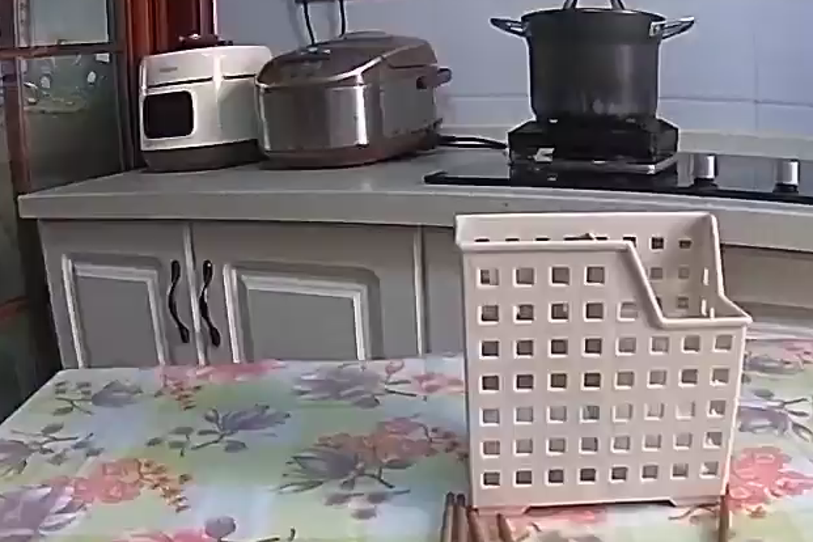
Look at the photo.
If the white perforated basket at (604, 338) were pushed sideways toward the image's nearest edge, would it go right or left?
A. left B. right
B
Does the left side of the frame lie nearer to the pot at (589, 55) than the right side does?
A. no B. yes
A
